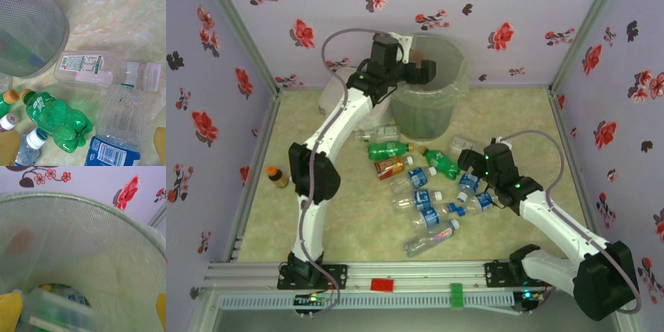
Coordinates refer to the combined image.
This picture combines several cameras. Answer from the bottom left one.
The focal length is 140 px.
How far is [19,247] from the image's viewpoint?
22.9 cm

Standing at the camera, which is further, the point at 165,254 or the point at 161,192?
the point at 161,192

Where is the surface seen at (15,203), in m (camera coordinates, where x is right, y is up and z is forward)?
(-0.088, 0.058, 0.177)

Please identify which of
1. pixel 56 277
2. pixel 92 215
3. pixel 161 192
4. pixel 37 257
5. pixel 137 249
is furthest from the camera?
pixel 161 192

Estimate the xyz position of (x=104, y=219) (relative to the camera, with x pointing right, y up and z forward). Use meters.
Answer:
(0.035, 0.047, 0.220)

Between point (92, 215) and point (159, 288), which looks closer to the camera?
point (159, 288)

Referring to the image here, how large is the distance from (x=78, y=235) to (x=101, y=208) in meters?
0.066

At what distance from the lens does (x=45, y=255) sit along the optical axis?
278 mm

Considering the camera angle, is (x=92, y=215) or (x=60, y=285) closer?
(x=92, y=215)

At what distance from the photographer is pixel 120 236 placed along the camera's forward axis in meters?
0.217

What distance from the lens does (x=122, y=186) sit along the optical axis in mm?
370

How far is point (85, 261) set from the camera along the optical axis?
0.283 metres

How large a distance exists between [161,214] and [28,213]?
59.5cm

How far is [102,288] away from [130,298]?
77 mm

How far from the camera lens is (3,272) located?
232 millimetres

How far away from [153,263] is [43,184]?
241mm

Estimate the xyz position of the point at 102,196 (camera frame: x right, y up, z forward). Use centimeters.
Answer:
(5.4, 14.2, 36.4)

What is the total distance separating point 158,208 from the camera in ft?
1.899

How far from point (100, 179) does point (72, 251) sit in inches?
7.24

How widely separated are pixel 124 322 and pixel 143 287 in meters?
0.086

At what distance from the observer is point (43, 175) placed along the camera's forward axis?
25.2 centimetres

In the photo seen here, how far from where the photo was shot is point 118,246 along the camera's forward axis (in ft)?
0.740

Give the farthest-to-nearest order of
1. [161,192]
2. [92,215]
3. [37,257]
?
[161,192]
[37,257]
[92,215]
